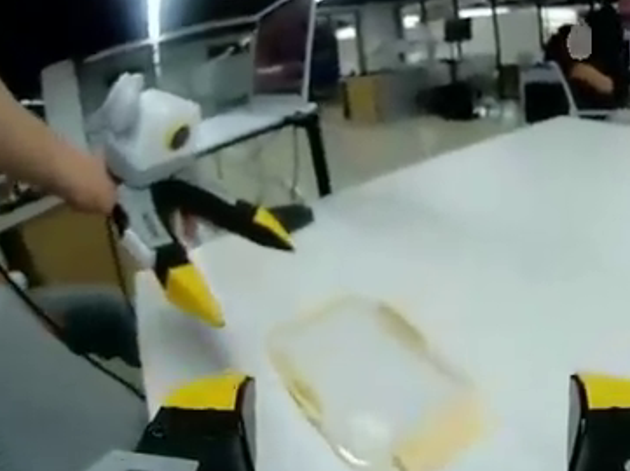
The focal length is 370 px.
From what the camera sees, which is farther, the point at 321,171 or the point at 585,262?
the point at 321,171

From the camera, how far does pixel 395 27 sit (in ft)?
15.253

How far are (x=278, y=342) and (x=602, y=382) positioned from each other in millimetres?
288

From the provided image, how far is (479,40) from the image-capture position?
13.296ft

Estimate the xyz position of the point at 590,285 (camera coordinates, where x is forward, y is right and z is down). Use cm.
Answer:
(28.1, 25.9, 5.5)

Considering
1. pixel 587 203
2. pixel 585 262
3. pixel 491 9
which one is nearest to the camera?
pixel 585 262

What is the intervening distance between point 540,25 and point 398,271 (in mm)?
4952

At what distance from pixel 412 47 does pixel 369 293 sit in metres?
4.977

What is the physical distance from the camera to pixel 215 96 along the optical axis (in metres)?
5.079

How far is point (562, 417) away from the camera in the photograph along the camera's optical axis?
18.3 centimetres

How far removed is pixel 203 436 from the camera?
0.080m

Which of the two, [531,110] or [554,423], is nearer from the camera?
[554,423]

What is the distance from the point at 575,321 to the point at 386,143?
12.061 feet

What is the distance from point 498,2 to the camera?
374.7 cm

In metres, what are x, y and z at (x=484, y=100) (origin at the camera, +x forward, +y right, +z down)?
(4.178, 2.133, -1.762)

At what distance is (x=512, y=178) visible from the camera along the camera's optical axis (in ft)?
1.829

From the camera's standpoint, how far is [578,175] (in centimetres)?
50.8

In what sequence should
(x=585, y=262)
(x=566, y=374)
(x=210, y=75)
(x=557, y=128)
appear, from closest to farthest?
(x=566, y=374), (x=585, y=262), (x=557, y=128), (x=210, y=75)

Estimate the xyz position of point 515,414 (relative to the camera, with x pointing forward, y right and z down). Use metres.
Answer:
(0.202, 0.126, 0.126)

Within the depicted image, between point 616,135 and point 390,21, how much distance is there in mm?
4892

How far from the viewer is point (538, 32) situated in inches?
140.43

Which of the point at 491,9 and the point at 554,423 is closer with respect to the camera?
the point at 554,423

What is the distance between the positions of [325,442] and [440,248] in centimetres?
27.0
